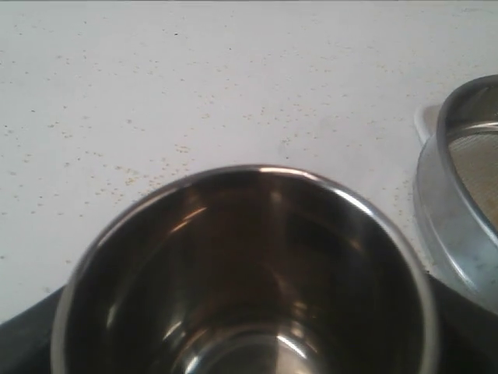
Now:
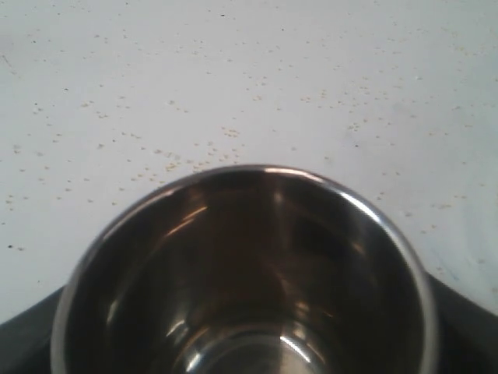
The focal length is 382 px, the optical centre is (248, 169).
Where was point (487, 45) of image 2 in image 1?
[404, 62]
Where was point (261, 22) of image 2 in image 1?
[211, 42]
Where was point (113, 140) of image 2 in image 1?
[78, 158]
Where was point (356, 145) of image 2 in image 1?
[287, 157]
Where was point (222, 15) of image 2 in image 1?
[176, 35]
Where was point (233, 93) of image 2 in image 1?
[184, 111]
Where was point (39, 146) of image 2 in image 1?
[11, 165]
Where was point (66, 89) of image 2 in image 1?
[33, 111]
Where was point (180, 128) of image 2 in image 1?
[137, 146]
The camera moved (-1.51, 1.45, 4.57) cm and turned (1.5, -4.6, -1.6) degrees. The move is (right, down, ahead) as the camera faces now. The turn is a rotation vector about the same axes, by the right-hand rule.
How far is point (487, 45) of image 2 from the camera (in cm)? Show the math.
In image 1: (404, 62)
Lens distortion: small
With the camera's turn undone = (404, 62) rotated by (-1.5, 4.6, 1.6) degrees = (443, 74)
Disparity in x = 443 − 487 = -44 px
Pixels from centre = 443 − 248 = 195 px
Depth = (focal length × move right − pixels from centre × move ahead) ÷ disparity = (382 × (-1.51) − 195 × 4.57) ÷ (-44) = (-576.82 − 891.15) ÷ (-44) = -1467.97 ÷ (-44) = 33.4 cm
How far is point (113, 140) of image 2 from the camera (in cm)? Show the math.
In image 1: (78, 158)
Lens distortion: small
With the camera's turn undone = (78, 158) rotated by (-1.5, 4.6, 1.6) degrees = (114, 164)
Disparity in y = 164 − 140 = 24 px
Pixels from centre = 164 − 169 = -5 px
Depth = (focal length × move down − pixels from centre × move ahead) ÷ disparity = (382 × 1.45 − (-5) × 4.57) ÷ 24 = (553.9 − (-22.85)) ÷ 24 = 576.75 ÷ 24 = 24.0 cm
